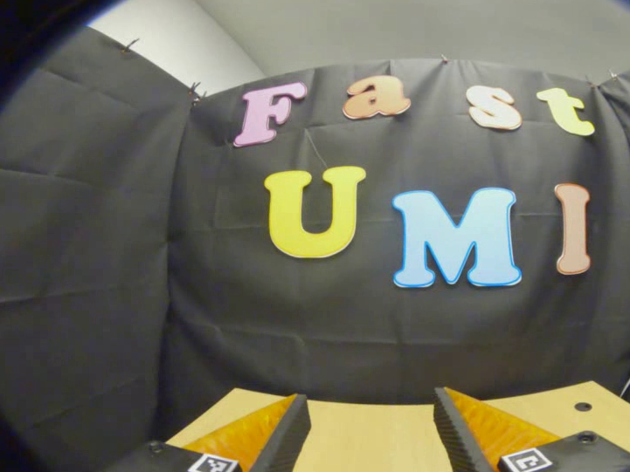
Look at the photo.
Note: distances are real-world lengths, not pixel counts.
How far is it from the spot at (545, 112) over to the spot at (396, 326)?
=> The distance is about 1125mm.
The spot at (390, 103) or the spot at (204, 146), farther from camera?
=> The spot at (204, 146).
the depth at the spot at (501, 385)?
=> Roughly 623mm.
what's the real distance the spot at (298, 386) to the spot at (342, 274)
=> About 484mm apart.
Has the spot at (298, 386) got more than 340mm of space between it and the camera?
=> yes
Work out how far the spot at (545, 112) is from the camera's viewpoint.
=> Around 707mm.
